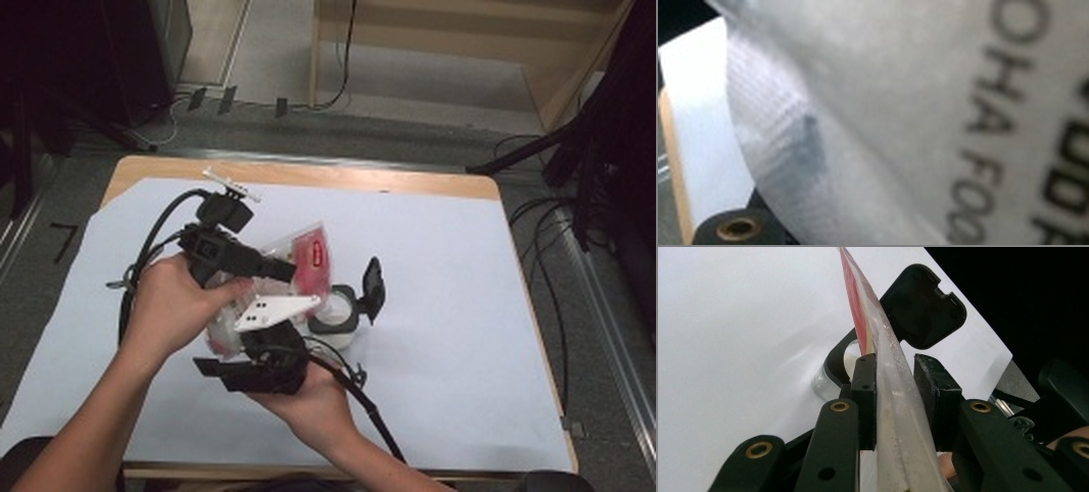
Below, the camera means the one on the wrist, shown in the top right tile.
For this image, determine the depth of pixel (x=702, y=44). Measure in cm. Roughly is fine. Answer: 36 cm
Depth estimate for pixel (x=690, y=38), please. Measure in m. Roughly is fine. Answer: 0.37 m
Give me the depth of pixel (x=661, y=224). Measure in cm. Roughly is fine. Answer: 120 cm
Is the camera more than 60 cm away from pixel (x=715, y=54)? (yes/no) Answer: no
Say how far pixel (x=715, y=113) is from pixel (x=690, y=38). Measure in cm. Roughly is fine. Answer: 8 cm
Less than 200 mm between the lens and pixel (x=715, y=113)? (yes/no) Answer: no
